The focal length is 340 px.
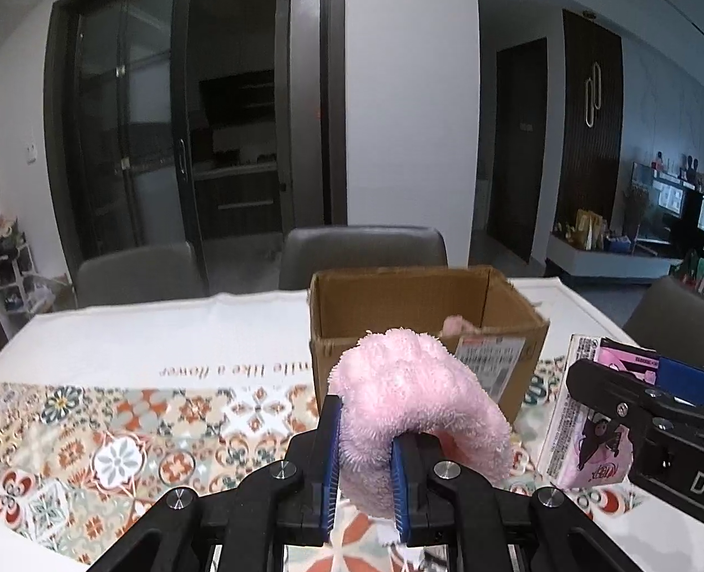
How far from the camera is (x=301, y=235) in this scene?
738mm

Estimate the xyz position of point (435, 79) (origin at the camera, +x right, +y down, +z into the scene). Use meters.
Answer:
(0.341, -0.884, 1.227)

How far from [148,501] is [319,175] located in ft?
4.71

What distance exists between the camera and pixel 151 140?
132.7 centimetres

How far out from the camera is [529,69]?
227.9 cm

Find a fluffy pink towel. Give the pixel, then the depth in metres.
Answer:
[413, 397], 0.096 metres

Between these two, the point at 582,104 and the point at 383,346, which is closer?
the point at 383,346

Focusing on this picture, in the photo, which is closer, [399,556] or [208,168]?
[399,556]

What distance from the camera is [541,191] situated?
2464 mm

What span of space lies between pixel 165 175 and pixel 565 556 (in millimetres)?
1773

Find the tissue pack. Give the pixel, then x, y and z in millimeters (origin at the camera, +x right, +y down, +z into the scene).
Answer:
(590, 419), at (100, 54, 109)

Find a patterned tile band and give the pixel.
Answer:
[91, 441]

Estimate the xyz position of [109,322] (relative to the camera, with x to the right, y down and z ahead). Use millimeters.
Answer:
(-540, 65, 615)

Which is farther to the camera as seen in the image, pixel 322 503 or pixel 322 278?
pixel 322 278

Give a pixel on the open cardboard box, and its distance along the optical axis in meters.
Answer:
(395,310), 0.432 meters

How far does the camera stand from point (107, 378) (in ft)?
1.47

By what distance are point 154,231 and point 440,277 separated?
1601 mm

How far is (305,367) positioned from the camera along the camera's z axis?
483mm

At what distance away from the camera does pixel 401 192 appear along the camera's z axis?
4.719 ft

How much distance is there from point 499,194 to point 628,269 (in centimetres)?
156.1

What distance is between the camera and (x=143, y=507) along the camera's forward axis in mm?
256
